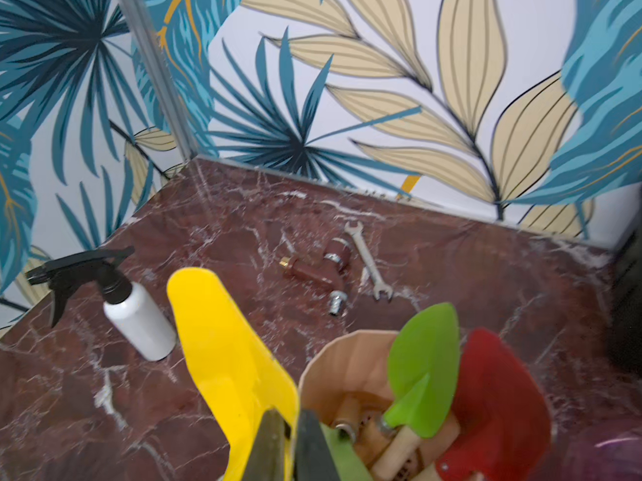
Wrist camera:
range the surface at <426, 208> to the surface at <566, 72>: 237 mm
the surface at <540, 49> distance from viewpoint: 415 mm
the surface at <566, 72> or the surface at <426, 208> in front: the surface at <566, 72>
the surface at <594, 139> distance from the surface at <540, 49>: 131 mm
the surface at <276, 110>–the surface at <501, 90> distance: 358 mm
